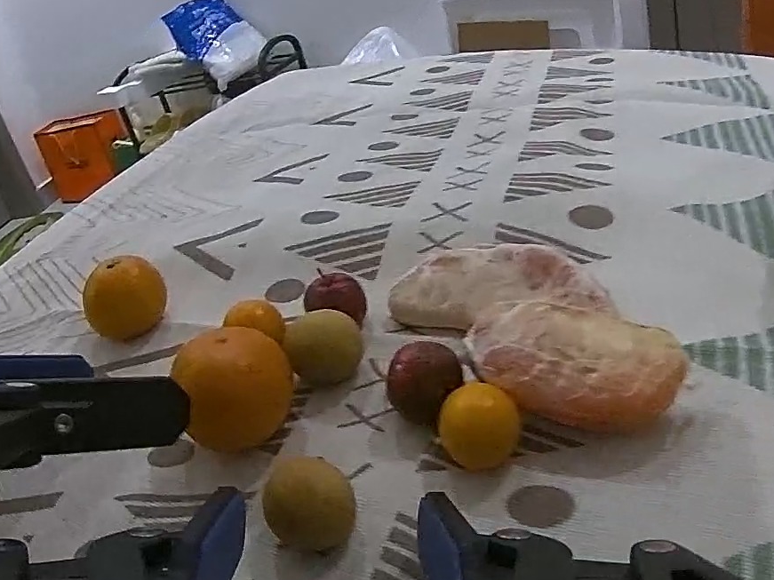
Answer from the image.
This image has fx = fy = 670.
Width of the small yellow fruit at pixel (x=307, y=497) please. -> Around 2.6cm
